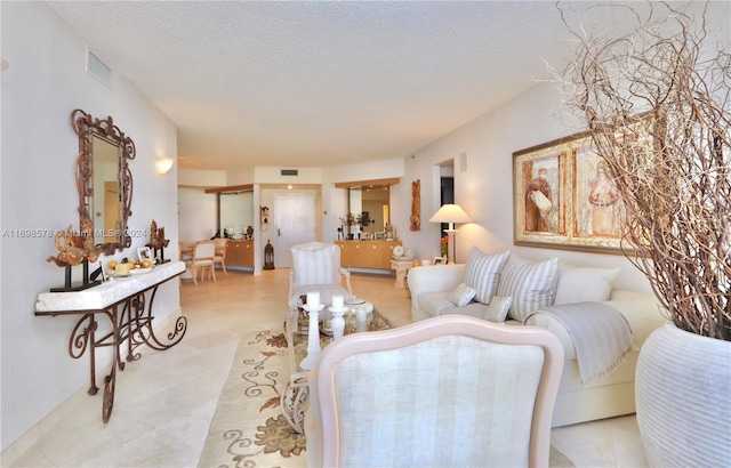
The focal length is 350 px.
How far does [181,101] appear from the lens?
3783mm

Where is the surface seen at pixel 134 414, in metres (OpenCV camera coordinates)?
(-1.43, 1.12, 2.20)

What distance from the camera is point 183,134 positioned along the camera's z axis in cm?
512

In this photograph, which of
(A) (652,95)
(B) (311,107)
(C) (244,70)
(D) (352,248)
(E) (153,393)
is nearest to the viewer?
(A) (652,95)

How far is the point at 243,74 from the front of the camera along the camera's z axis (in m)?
3.15

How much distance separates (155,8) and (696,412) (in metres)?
3.27

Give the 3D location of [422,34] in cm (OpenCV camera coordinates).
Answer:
(40, -142, 253)

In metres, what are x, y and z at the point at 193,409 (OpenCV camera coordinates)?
(-1.10, 1.12, 2.26)

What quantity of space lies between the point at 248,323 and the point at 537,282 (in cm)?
322

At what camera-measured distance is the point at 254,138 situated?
18.1ft

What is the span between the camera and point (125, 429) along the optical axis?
204 centimetres

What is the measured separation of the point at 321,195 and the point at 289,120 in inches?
168

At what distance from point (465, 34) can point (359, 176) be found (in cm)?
547

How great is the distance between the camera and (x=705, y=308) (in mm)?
1263

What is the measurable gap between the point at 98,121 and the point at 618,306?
3738mm

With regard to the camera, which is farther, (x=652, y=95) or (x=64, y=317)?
(x=64, y=317)

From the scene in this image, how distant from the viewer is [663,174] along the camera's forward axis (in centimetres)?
124

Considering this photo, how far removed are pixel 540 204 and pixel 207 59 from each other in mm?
3227

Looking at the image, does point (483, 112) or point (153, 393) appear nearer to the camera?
point (153, 393)

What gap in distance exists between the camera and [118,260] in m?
3.06

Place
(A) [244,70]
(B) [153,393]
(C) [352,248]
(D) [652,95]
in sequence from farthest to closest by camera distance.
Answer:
(C) [352,248] → (A) [244,70] → (B) [153,393] → (D) [652,95]

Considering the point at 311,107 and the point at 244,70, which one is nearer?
the point at 244,70

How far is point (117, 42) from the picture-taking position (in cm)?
260
